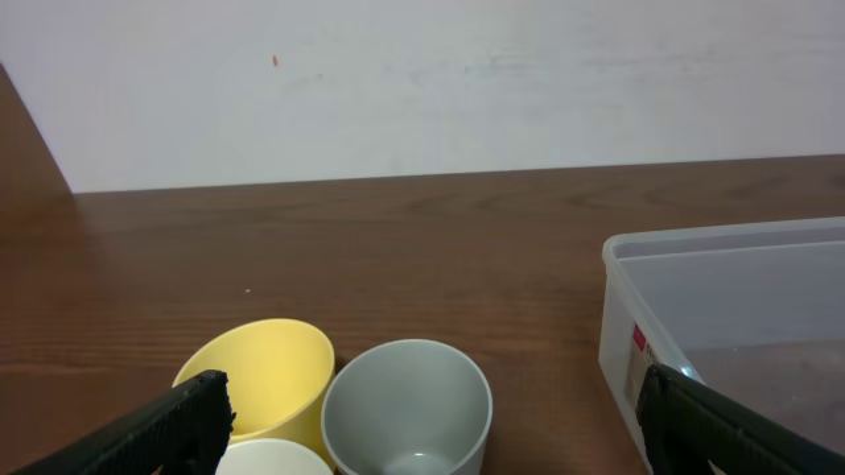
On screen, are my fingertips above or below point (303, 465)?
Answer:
above
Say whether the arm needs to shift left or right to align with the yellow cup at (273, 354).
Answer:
left
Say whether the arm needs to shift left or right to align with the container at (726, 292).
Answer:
right
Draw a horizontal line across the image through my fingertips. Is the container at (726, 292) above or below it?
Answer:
above
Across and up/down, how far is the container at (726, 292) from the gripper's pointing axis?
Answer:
20.5 centimeters to the right and 8.9 centimeters down
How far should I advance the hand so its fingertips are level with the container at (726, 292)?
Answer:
17.4 centimeters
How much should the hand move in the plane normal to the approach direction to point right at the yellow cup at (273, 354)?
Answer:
9.0 centimeters to the left and 10.1 centimeters down
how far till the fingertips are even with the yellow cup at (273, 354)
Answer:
12.6 centimeters
